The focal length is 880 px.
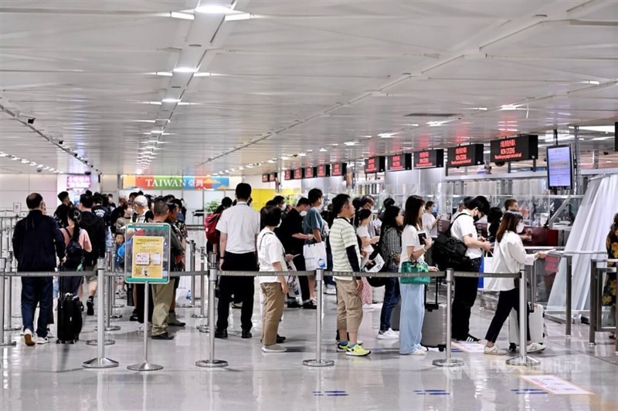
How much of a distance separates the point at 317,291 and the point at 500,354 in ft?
8.46

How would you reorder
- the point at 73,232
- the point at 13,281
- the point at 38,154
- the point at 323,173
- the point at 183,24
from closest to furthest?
the point at 183,24 < the point at 73,232 < the point at 13,281 < the point at 38,154 < the point at 323,173

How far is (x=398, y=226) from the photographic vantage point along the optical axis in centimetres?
1099

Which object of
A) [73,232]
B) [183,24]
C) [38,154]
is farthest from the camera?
[38,154]

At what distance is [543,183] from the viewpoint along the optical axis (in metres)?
18.4

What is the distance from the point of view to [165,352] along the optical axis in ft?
34.6

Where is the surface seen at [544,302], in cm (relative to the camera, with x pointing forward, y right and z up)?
(1392, 373, -154)

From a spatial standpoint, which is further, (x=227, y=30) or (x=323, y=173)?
(x=323, y=173)

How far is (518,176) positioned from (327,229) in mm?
6740

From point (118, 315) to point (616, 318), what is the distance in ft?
24.3

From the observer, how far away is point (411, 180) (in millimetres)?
28625

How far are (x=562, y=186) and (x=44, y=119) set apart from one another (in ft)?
32.6

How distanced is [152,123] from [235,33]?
1014 centimetres

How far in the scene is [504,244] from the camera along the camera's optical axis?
408 inches

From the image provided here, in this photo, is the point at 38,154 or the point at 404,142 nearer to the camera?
the point at 404,142

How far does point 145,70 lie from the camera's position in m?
10.6

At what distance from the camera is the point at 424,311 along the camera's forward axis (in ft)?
35.3

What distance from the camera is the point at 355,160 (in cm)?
3216

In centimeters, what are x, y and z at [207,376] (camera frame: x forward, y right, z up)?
(912, -105, -178)

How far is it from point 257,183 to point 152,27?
167 feet

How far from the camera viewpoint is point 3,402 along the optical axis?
7828 millimetres

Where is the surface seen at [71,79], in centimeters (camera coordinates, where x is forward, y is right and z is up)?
(1139, -307, 163)

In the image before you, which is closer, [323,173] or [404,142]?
[404,142]
